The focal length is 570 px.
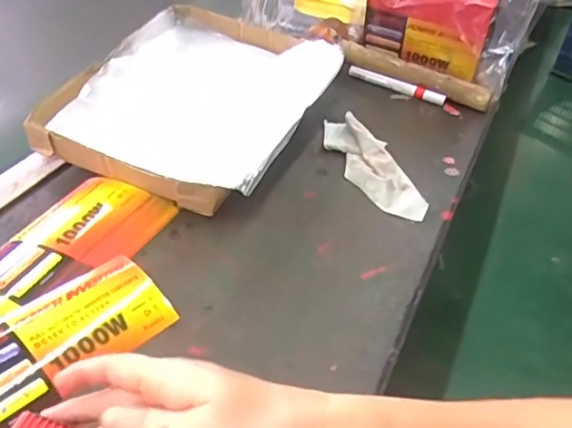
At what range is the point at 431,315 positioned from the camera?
135.6 centimetres

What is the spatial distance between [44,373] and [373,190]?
360 millimetres

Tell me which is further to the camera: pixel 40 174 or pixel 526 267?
pixel 526 267

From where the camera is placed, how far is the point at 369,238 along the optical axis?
0.549 metres

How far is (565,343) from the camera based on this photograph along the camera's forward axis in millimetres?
1380

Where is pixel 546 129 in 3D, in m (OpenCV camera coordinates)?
(0.949, -0.310, 2.066)

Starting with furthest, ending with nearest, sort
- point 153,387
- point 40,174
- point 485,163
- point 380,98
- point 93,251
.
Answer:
point 485,163 > point 380,98 > point 40,174 > point 93,251 > point 153,387

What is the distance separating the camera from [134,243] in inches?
20.54

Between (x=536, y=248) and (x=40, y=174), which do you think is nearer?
(x=40, y=174)

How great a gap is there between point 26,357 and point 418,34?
0.608m

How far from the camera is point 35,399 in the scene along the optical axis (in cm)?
40.1

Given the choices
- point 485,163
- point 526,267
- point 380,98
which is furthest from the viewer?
point 485,163

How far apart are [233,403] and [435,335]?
1.120m

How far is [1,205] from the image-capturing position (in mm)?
544

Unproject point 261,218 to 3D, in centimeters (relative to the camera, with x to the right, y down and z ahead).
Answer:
(-2.4, 0.5, 56.3)

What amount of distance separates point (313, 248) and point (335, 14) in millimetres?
446

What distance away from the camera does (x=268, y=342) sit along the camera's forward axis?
0.463 m

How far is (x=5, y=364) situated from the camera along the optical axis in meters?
0.408

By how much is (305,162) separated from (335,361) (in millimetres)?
254

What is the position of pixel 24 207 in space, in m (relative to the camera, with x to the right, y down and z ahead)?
(-0.253, -0.007, 0.548)

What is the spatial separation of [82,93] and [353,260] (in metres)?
0.354

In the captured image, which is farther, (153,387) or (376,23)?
(376,23)

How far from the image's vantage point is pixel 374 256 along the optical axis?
532 millimetres
